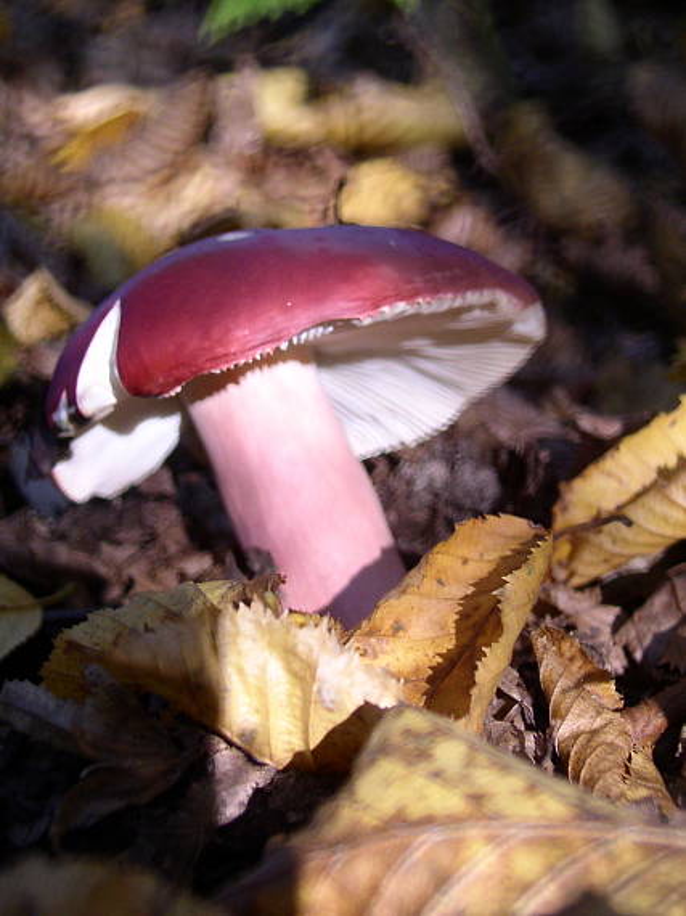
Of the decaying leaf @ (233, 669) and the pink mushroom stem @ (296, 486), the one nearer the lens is the decaying leaf.
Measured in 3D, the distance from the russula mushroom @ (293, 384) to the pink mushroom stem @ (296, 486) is 2 cm.
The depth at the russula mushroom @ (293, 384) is 24 cm.
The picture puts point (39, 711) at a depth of 18 cm.
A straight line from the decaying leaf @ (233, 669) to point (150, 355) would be 6 cm long.
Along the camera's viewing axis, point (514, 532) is 22 cm out.
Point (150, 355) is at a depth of 21 cm.
